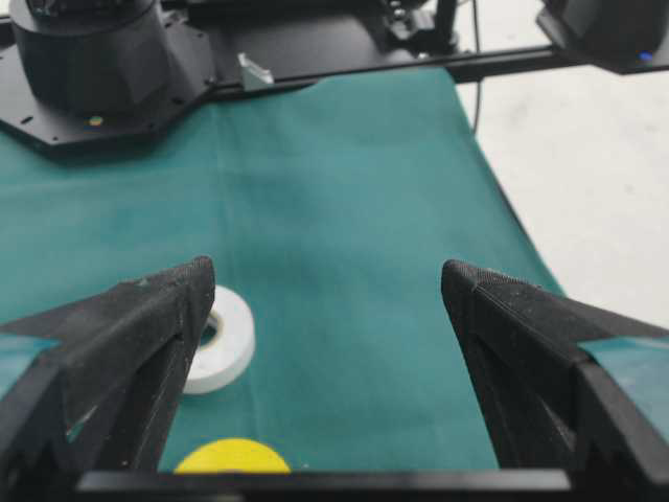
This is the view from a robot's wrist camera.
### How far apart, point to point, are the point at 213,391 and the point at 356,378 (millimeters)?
Just about 95 mm.

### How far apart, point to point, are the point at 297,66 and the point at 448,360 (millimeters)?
Just about 371 mm.

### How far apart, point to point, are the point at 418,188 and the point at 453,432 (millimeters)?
Just about 225 mm.

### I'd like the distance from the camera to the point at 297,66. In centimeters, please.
Estimated at 69.0 cm.

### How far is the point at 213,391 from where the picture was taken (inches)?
About 17.2 in from the camera.

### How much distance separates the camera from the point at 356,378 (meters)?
Close to 0.445 m.

